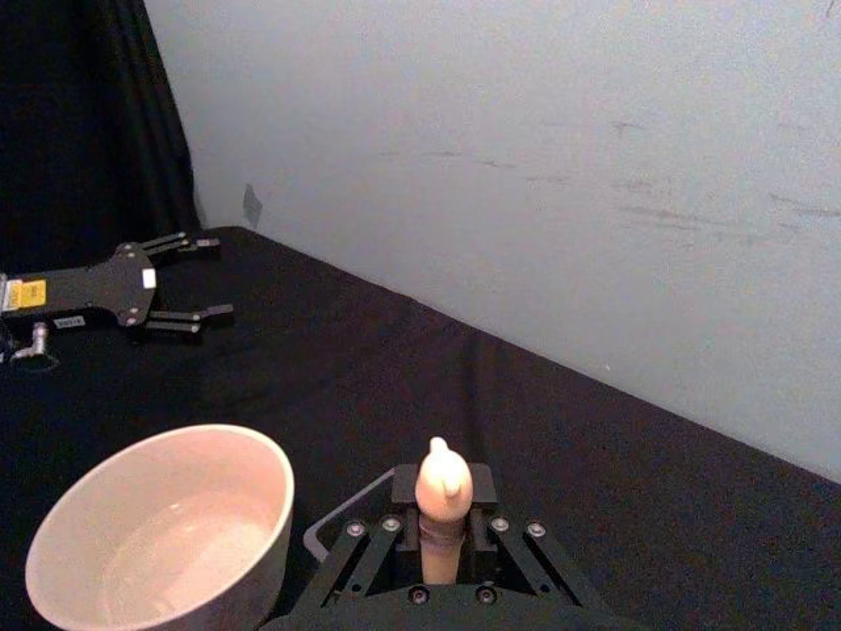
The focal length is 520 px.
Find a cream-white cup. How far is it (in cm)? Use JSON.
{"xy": [167, 539], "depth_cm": 32.0}
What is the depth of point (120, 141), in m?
0.89
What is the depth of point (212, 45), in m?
0.73
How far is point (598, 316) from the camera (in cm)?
44.8
